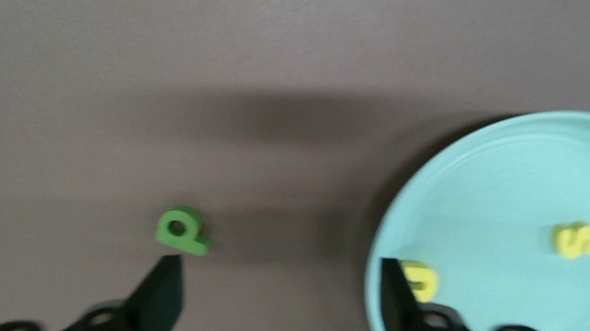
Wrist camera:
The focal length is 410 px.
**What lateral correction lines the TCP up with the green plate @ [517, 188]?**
Looks like 13.4 cm right.

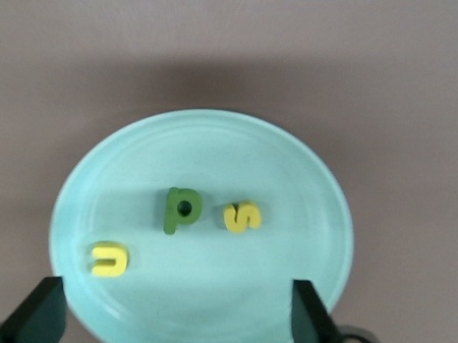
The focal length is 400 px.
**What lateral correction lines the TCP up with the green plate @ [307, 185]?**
Looks like 7.7 cm right.

